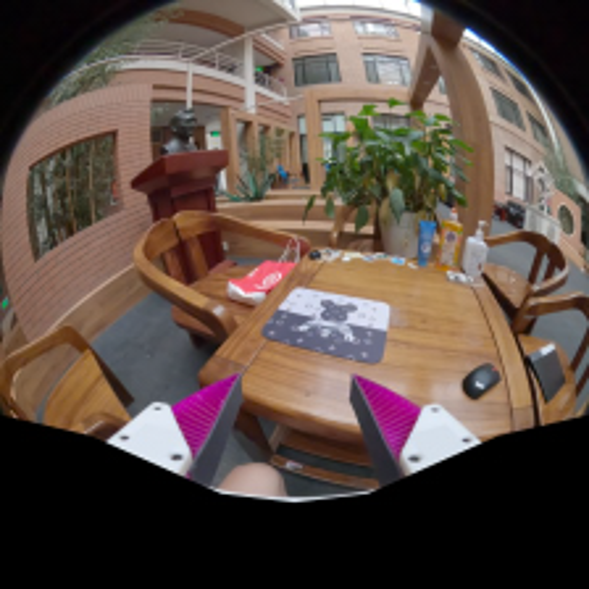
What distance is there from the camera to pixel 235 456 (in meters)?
0.703

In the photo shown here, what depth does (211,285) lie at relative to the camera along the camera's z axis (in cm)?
107.5

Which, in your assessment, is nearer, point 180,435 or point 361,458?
point 180,435

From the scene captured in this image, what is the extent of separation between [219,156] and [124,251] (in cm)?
113.1

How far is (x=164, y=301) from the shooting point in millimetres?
1757

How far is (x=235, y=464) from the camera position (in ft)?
2.197

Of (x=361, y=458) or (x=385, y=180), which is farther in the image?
(x=385, y=180)

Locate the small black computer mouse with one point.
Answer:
(482,379)

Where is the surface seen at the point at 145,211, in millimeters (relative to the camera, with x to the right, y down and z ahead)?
(-1360, -750, 1676)

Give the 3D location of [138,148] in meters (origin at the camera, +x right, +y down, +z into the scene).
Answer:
(-1.395, -1.292, 1.339)

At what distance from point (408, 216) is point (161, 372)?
1.563 metres

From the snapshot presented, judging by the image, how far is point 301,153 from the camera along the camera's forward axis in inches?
268.19

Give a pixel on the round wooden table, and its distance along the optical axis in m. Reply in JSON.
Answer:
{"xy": [395, 369], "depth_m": 0.369}

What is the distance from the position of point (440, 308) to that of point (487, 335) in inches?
6.09

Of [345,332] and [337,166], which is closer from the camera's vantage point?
[345,332]

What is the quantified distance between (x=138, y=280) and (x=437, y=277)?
216.4 centimetres

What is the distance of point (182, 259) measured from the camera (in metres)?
1.291

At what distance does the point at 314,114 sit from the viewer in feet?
12.271

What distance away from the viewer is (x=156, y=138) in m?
3.517
